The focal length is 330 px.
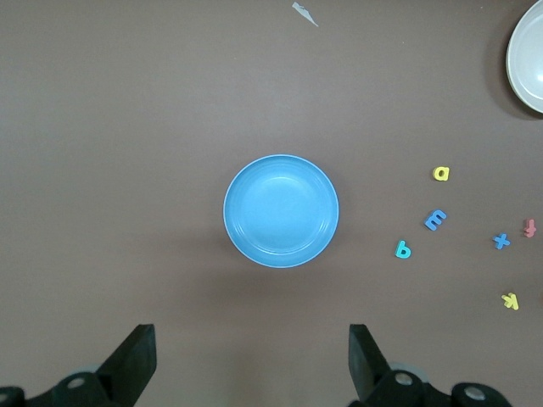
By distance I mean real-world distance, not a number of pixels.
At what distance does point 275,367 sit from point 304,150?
0.415 meters

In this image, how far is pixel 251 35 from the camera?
1.781 feet

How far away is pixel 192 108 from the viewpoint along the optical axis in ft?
1.834

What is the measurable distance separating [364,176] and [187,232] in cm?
33.1

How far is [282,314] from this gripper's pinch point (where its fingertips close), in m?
0.473

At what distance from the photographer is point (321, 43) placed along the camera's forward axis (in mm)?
547

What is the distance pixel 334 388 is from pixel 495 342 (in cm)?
32.5

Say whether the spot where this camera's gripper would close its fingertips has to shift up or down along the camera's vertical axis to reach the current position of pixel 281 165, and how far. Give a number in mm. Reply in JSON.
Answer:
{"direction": "up", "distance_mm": 133}

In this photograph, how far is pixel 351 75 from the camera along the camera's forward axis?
55.5 cm

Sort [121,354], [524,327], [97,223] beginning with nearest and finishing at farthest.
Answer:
1. [121,354]
2. [97,223]
3. [524,327]

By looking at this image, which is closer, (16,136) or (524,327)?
(16,136)

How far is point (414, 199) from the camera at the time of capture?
0.588m

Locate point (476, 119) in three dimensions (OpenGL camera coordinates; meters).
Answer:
(0.354, 0.153, -0.570)

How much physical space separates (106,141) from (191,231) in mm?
213

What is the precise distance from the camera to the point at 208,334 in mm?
619

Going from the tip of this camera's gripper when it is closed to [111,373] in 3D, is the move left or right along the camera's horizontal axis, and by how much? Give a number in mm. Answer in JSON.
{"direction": "left", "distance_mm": 46}

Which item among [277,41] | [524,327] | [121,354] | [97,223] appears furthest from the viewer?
[524,327]

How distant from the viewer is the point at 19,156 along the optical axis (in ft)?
1.856

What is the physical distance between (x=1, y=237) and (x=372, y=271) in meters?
0.677

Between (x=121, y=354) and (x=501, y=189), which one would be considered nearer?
(x=121, y=354)

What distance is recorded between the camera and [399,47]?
55.0 centimetres

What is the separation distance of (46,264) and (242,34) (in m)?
0.536

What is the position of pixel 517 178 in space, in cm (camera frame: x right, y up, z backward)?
(43.7, 5.2, -58.6)

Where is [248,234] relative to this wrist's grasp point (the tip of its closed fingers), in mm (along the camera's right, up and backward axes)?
(-36, 14, -420)

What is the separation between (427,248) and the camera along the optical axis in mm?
602

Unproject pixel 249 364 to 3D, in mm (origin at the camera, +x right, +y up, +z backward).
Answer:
(-47, -302, -629)

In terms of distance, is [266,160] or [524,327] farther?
[524,327]
